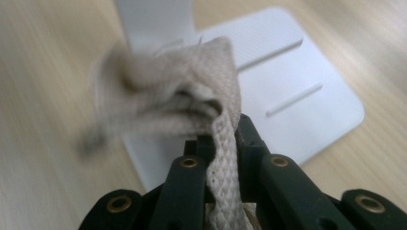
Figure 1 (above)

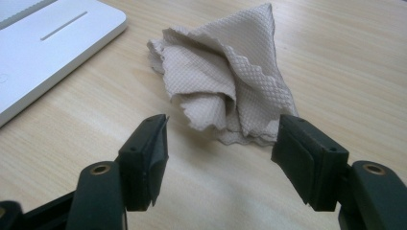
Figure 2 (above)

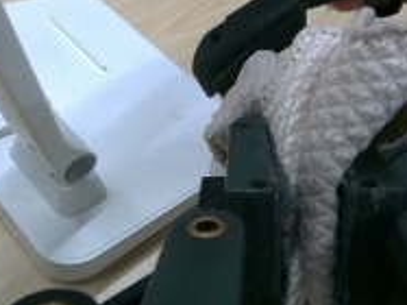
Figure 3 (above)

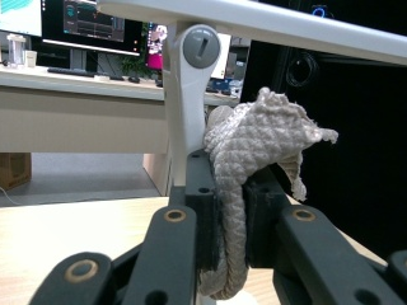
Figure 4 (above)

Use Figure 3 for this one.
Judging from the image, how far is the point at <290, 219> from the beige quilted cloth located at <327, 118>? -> ~2.0 cm
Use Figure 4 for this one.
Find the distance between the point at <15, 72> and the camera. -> ~135.7 cm
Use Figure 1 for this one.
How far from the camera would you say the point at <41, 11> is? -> ~17.0 cm
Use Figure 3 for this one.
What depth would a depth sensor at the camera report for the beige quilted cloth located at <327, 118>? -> ~8.2 cm
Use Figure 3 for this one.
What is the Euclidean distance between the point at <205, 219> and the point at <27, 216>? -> ~14.4 cm
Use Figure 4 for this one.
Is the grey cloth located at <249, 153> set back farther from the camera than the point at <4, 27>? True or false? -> false
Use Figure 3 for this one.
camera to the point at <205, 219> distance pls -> ~7.3 cm
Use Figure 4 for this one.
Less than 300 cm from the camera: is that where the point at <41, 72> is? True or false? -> true
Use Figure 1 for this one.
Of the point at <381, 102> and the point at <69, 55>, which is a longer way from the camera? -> the point at <381, 102>
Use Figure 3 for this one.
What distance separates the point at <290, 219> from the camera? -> ~8.7 cm
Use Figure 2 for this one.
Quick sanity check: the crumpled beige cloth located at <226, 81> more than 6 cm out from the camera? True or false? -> true
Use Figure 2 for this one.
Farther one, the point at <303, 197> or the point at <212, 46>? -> the point at <212, 46>
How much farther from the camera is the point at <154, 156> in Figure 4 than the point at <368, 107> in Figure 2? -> 193.4 cm
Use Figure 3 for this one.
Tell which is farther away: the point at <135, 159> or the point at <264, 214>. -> the point at <135, 159>
